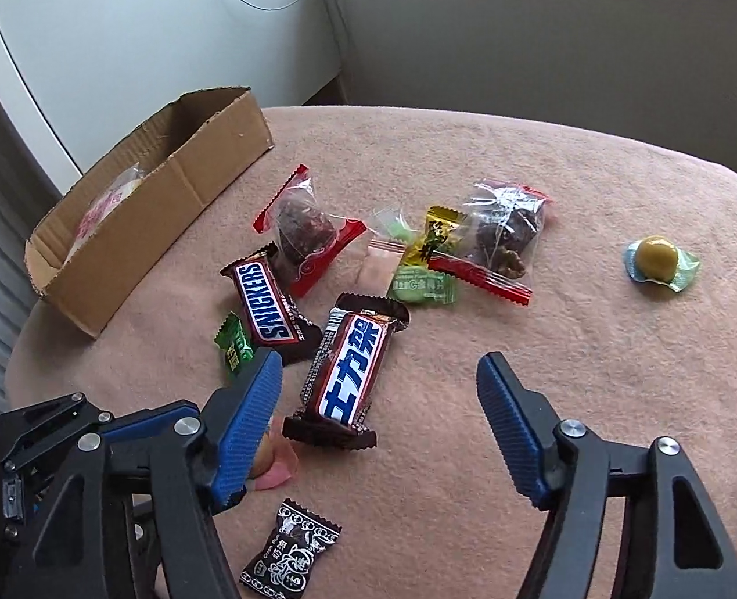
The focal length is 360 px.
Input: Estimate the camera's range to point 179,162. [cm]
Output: 23.7
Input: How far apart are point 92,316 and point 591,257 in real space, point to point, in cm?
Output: 34.5
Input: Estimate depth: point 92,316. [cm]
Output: 21.6
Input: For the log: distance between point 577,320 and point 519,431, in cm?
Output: 10.7
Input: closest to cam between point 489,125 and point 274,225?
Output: point 274,225
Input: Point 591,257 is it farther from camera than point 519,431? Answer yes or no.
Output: yes
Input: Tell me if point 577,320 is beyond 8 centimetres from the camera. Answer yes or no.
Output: yes
